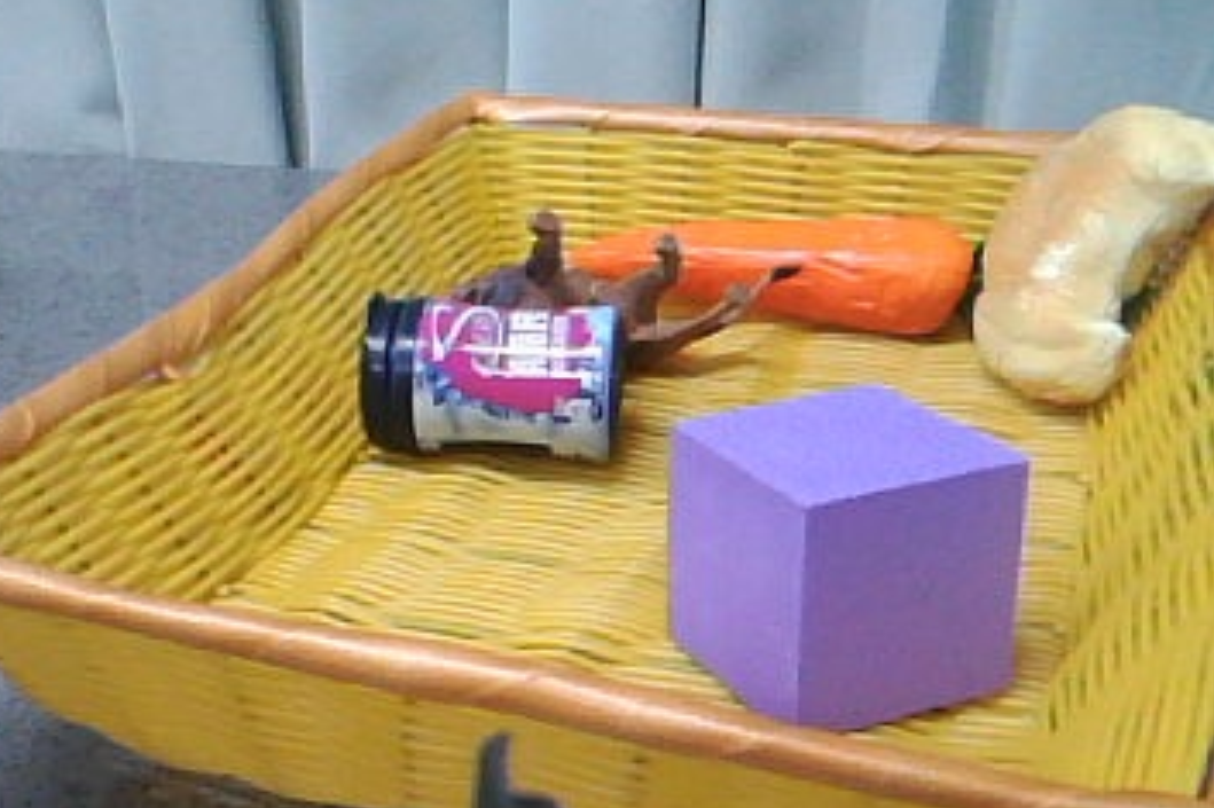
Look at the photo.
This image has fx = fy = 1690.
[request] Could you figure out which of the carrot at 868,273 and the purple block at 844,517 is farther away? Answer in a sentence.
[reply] Out of the carrot at 868,273 and the purple block at 844,517, the one further from the camera is the carrot.
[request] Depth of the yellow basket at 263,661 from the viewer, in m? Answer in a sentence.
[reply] The distance between the lens and the yellow basket at 263,661 is 0.327m.
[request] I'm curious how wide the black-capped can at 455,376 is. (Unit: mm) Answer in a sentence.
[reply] The width across the black-capped can at 455,376 works out to 42mm.
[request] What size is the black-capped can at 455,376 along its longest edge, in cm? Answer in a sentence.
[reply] The estimate for the length of the black-capped can at 455,376 is 7.9cm.
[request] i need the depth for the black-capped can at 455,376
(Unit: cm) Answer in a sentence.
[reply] From where the picture was taken, the black-capped can at 455,376 is about 50.8cm away.
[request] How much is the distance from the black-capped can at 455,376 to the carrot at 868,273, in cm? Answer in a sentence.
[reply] The 3D distance between the black-capped can at 455,376 and the carrot at 868,273 comes to 17.2cm.
